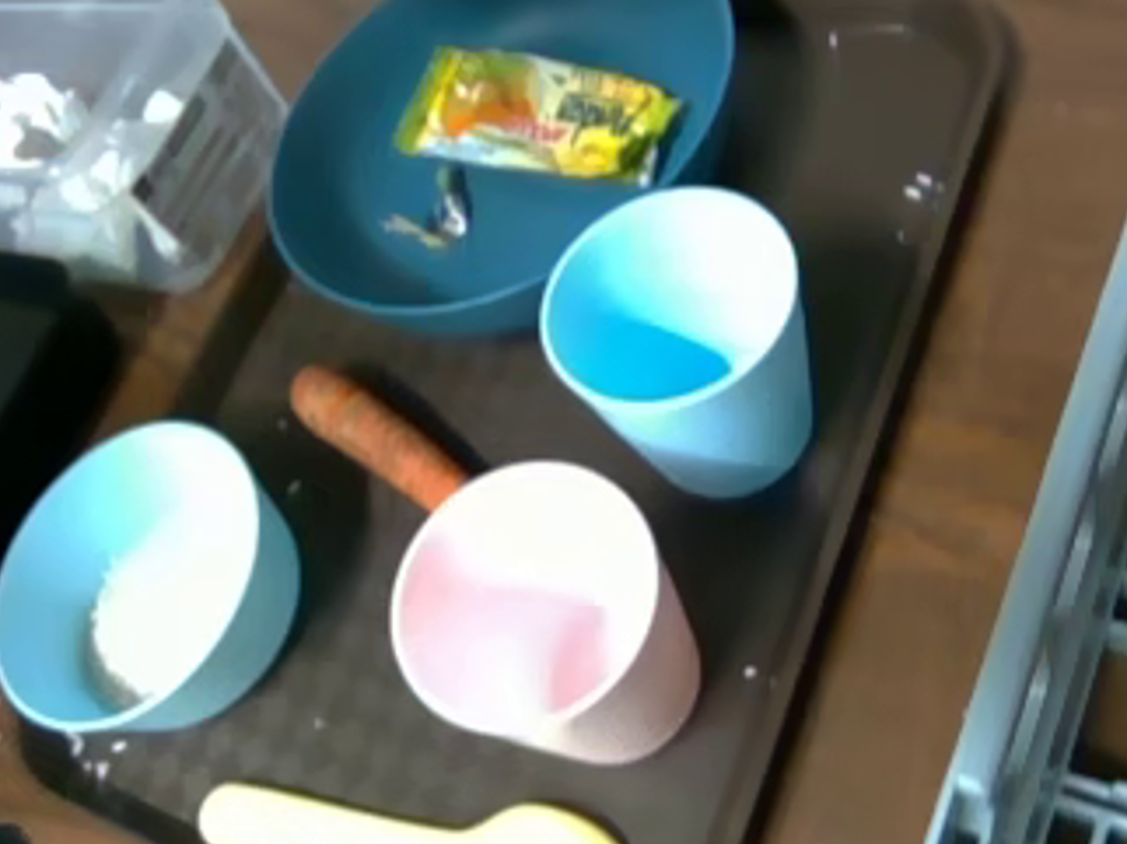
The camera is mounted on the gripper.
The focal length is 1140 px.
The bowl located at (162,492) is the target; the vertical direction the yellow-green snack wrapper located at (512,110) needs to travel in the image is down.
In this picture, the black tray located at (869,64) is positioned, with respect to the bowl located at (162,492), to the right.
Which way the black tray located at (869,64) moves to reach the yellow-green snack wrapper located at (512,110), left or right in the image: left.
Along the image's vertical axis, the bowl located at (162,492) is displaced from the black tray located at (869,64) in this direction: down.
